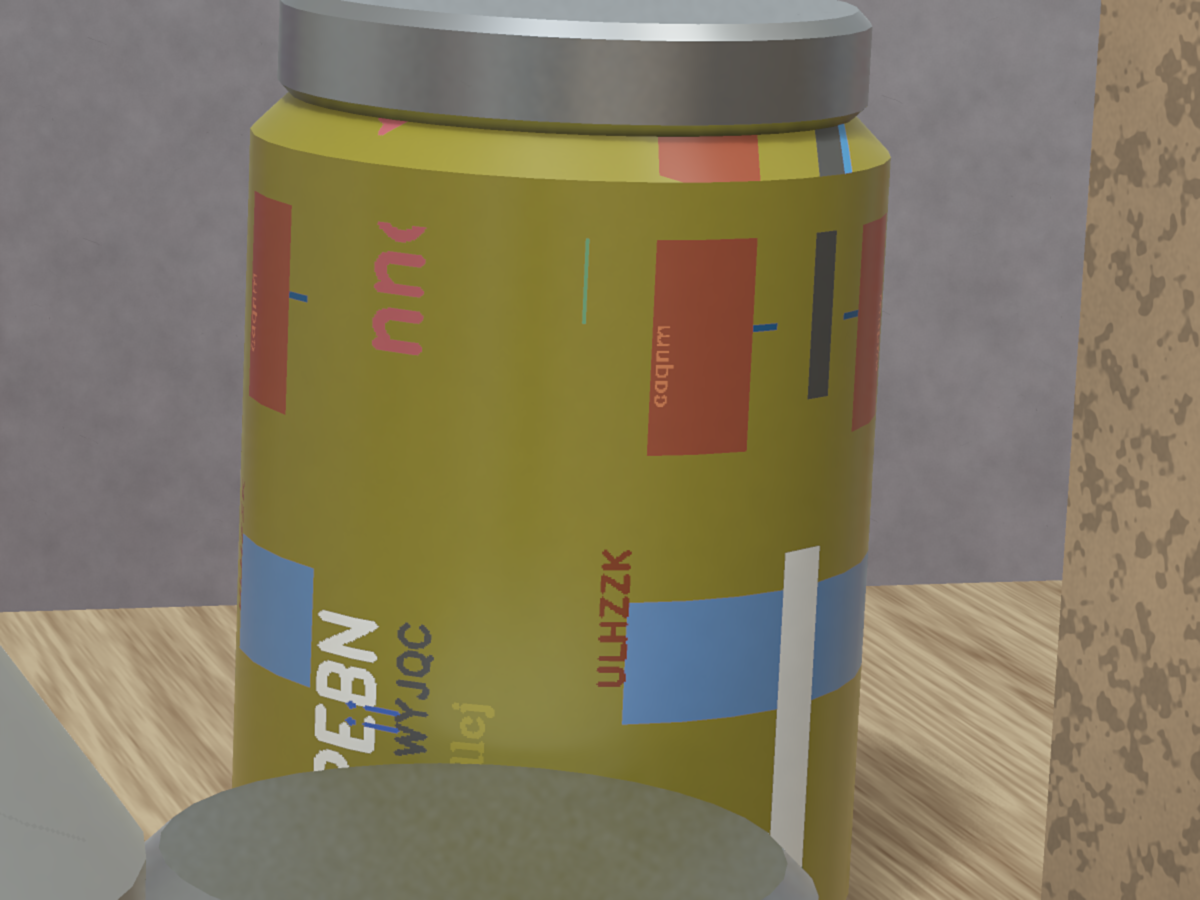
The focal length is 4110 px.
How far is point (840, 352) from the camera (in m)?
0.56
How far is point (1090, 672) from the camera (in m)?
0.49
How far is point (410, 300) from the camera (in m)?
0.54
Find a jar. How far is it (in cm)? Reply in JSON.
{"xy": [565, 398], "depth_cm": 53.6}
